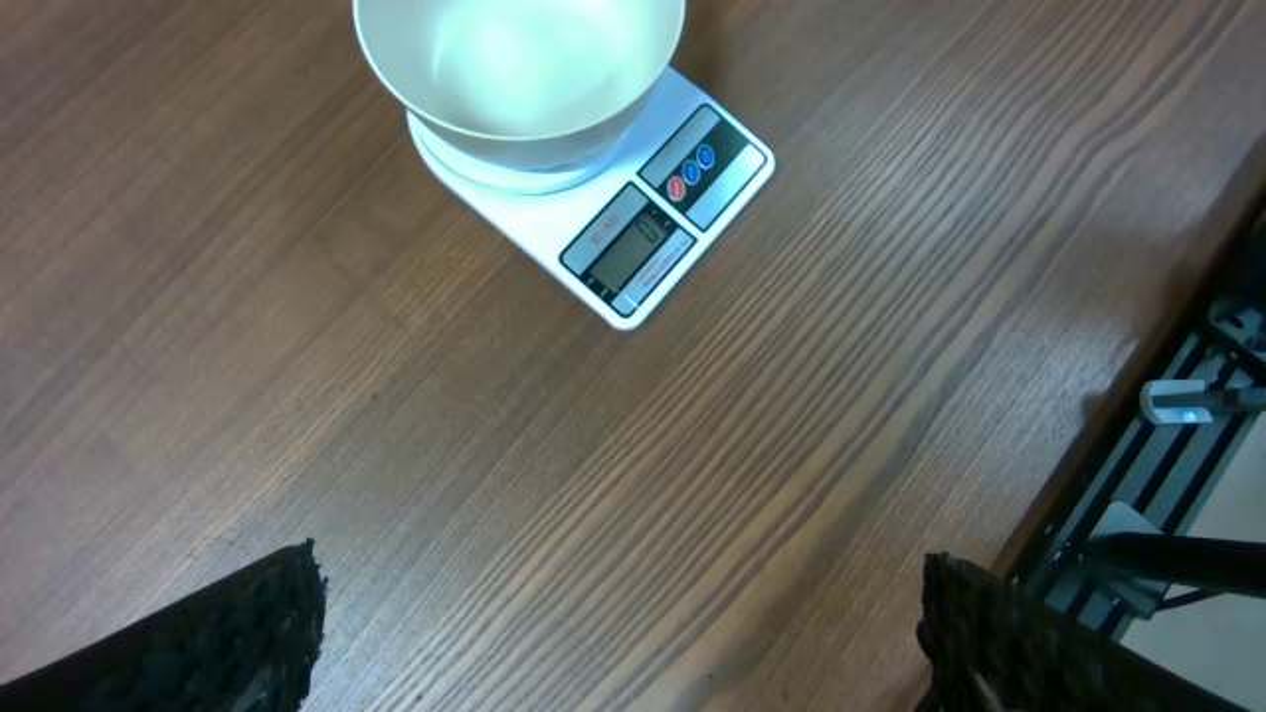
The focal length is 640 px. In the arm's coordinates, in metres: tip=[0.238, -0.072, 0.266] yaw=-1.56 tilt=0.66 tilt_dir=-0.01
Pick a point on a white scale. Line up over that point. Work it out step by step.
White scale: pixel (618, 220)
Going straight down, the gripper lands at: (624, 515)
Gap right in the image ~ -0.006 m
Gap up in the image ~ 0.172 m
Image right, in the arm's axes = (cos(yaw), sin(yaw)) = (cos(-1.56), sin(-1.56)) = (0.011, -1.000)
Image up, in the arm's axes = (-sin(yaw), cos(yaw)) = (1.000, 0.011)
Move = gap right * image right + gap up * image up = -0.006 * (0.011, -1.000) + 0.172 * (1.000, 0.011) = (0.172, 0.008) m
Goal = tip + move = (0.238, -0.072) + (0.172, 0.008) = (0.410, -0.064) m
Length of the move = sqrt(0.172**2 + 0.008**2) = 0.172 m
Already lined up (within 0.02 m)? 0.172 >= 0.02, so no
